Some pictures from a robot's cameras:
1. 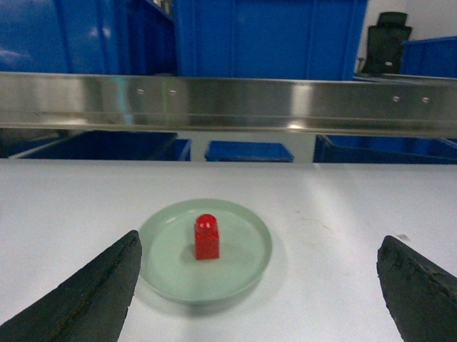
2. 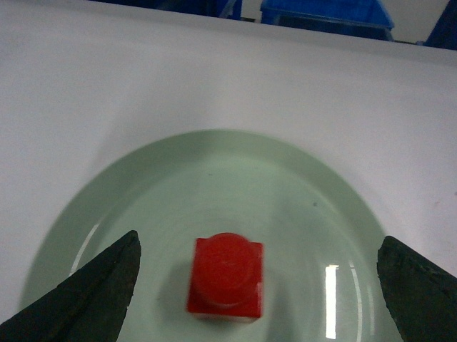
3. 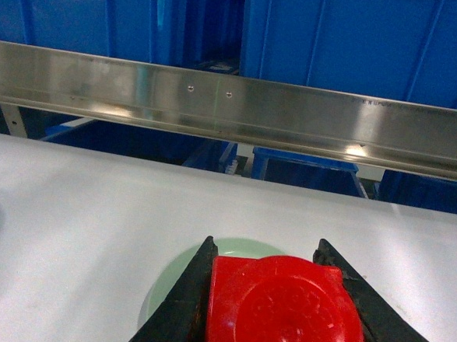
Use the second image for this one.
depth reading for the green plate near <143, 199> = 170 mm
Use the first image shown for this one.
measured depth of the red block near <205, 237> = 341 mm
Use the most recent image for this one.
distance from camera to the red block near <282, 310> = 64 mm
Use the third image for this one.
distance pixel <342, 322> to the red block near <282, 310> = 13 mm
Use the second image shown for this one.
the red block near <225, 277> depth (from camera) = 98 mm
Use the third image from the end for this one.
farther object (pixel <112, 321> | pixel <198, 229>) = pixel <198, 229>
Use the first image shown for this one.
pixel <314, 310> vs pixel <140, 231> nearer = pixel <314, 310>
